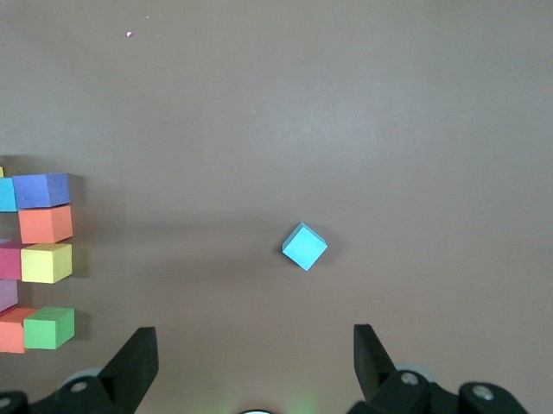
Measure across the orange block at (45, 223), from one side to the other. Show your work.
Actual size ≈ 6.3 cm
Edge pixels: (44, 209), (47, 242)
Size in the image = √((47 − 44)² + (242 − 209)²) = 33 px
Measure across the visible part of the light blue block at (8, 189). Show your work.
Actual size ≈ 6.1 cm
Edge pixels: (8, 178), (8, 211)
Size in the image = 211 − 178 = 33 px
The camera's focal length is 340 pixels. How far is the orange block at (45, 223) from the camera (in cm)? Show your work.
Depth = focal length × actual size ÷ size in the image = 340 × 6.3 ÷ 33 = 64.9 cm
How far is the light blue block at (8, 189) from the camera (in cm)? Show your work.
Depth = focal length × actual size ÷ size in the image = 340 × 6.1 ÷ 33 = 62.8 cm
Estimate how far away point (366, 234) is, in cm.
66.5
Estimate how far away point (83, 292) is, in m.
0.686
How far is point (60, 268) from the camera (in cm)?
64.5
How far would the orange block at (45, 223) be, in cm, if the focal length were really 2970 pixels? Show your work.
Depth = focal length × actual size ÷ size in the image = 2970 × 6.3 ÷ 33 = 567.0 cm
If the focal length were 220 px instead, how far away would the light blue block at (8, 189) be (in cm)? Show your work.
Depth = focal length × actual size ÷ size in the image = 220 × 6.1 ÷ 33 = 40.7 cm
